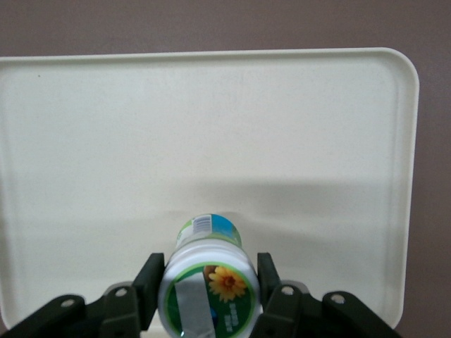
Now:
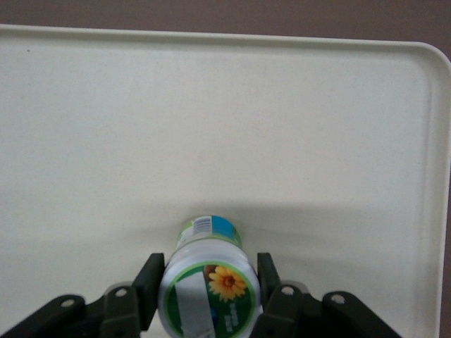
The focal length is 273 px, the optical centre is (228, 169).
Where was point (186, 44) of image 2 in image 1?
[171, 61]
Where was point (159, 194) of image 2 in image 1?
[156, 193]
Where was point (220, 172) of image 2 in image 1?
[206, 172]
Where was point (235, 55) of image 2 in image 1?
[215, 68]
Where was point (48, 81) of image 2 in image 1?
[57, 101]
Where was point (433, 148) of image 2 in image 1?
[400, 144]
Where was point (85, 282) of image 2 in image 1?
[100, 267]
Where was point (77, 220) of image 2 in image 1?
[89, 216]
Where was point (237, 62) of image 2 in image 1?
[216, 74]
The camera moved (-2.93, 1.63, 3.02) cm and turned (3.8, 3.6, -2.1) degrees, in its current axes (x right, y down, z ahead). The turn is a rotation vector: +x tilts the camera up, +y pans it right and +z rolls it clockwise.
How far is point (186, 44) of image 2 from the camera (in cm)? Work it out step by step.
Match in image 1: (171, 61)
Lens distortion: small
Without the rotation = (171, 61) rotated by (-3.8, -3.6, 2.1) degrees = (158, 78)
Disparity in y = 78 − 44 = 34 px
Pixels from centre = 78 − 169 = -91 px
Depth = (focal length × move down − pixels from centre × move ahead) / disparity = (273 × 1.63 − (-91) × 3.02) / 34 = (444.99 − (-274.82)) / 34 = 719.81 / 34 = 21.2 cm
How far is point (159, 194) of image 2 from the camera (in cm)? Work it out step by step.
Match in image 1: (156, 193)
Lens distortion: small
Without the rotation = (156, 193) rotated by (-3.8, -3.6, 2.1) degrees = (135, 209)
Disparity in x = 135 − 159 = -24 px
Pixels from centre = 135 − 228 = -93 px
Depth = (focal length × move right − pixels from centre × move ahead) / disparity = (273 × (-2.93) − (-93) × 3.02) / (-24) = (-799.89 − (-280.86)) / (-24) = -519.03 / (-24) = 21.6 cm
